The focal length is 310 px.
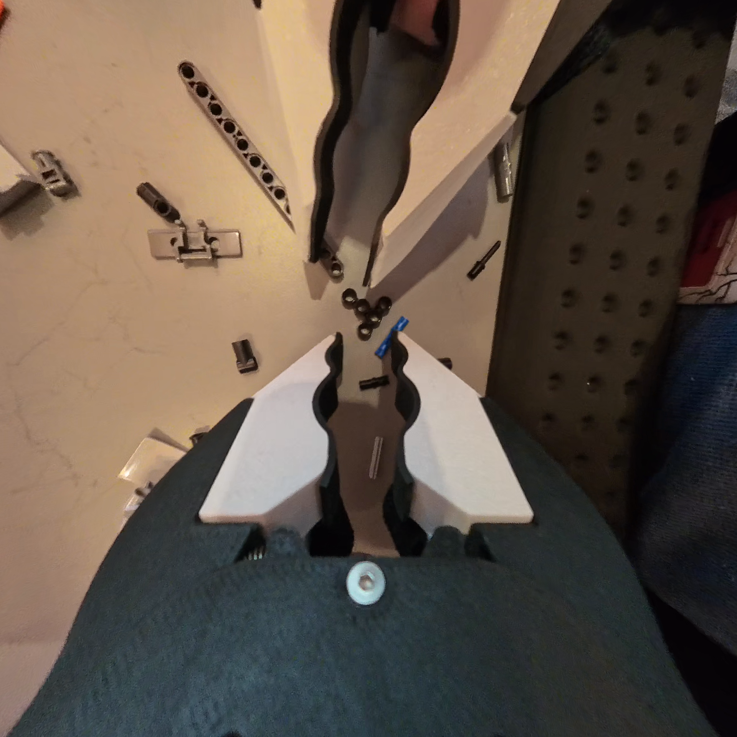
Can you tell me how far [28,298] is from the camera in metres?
0.135

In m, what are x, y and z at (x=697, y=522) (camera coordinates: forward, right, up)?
(0.134, 0.142, -0.067)

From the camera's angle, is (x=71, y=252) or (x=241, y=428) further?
(x=71, y=252)

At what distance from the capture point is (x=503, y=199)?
0.165 meters

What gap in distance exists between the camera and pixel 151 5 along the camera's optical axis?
12.8 cm

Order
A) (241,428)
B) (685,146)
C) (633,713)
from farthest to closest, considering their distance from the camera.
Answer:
(685,146), (241,428), (633,713)

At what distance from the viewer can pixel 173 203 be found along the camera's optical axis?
140 millimetres

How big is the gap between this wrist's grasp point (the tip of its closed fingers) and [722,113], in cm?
22.3

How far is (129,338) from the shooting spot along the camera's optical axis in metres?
0.144

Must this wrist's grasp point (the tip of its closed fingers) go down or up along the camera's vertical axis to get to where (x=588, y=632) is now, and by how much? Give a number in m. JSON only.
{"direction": "down", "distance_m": 0.053}

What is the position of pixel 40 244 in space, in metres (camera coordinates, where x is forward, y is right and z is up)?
(0.133, -0.141, 0.053)

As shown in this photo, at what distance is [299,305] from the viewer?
0.509 ft

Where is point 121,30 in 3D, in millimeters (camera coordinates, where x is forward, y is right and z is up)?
(127, -102, 140)

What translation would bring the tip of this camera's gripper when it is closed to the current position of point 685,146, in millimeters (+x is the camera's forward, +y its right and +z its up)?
(4, 159, 96)

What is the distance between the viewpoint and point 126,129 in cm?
13.2

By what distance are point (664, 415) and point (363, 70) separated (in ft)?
0.708

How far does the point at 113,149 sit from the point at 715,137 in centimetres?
28.9

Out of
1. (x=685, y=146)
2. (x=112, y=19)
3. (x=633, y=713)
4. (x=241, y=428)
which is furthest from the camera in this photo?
(x=685, y=146)

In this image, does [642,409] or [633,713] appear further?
[642,409]

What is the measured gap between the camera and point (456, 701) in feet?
0.126

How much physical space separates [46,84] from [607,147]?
248 mm

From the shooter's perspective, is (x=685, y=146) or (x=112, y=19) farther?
(x=685, y=146)

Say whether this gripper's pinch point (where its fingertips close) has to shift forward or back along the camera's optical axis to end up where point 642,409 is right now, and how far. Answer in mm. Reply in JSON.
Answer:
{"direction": "forward", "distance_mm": 21}

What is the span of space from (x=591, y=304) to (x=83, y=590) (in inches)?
11.62

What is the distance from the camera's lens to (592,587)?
0.171ft

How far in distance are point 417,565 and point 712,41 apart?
0.881ft

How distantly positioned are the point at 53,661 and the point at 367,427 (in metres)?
0.198
